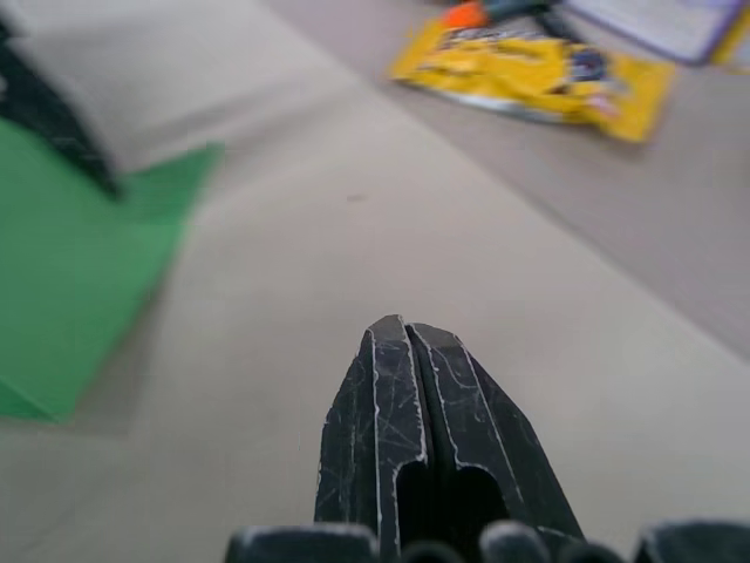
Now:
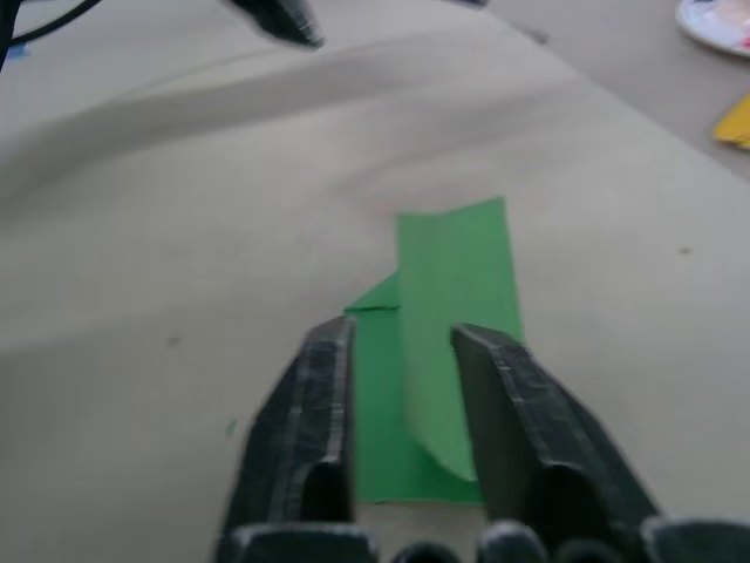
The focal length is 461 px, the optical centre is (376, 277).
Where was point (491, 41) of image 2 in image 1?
out of view
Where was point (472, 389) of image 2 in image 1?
on the gripper
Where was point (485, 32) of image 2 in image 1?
out of view
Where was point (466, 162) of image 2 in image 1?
[181, 115]
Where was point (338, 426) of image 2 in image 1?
on the gripper
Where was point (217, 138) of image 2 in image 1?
out of view
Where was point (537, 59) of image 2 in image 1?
out of view
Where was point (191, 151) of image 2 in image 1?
out of view
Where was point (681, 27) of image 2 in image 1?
out of view
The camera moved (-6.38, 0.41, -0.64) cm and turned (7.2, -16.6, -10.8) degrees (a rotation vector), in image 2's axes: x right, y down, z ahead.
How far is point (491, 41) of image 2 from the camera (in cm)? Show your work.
Same point in image 1: out of view, so can't triangulate
Depth by eye: about 35.5 cm
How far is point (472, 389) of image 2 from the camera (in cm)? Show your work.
Same point in image 1: it moves with the camera, so can't triangulate
Depth by eye: about 8.4 cm
